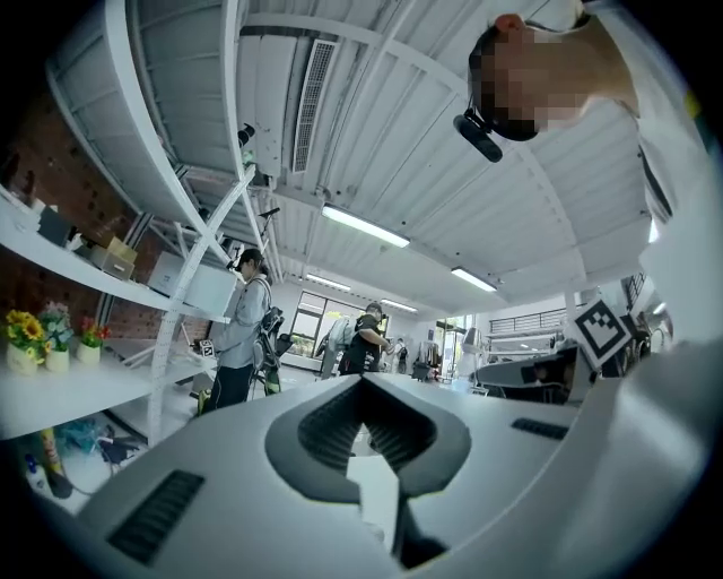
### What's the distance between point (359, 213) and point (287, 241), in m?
~1.86 m

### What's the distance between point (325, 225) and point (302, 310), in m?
~2.99 m

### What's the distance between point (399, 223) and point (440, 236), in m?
~0.67 m

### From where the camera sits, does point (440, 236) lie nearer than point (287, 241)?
yes

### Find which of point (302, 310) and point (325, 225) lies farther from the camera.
point (302, 310)

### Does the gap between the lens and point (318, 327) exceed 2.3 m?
yes

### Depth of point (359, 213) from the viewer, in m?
~2.35 m

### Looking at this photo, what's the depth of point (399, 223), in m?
~2.38 m

